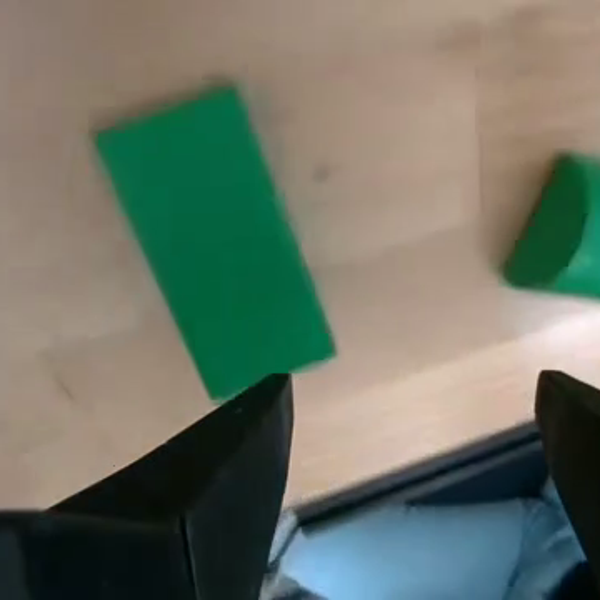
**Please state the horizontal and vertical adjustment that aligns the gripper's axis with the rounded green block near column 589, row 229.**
4.7 cm right, 2.7 cm up

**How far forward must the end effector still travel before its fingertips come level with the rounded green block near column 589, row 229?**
approx. 3.6 cm

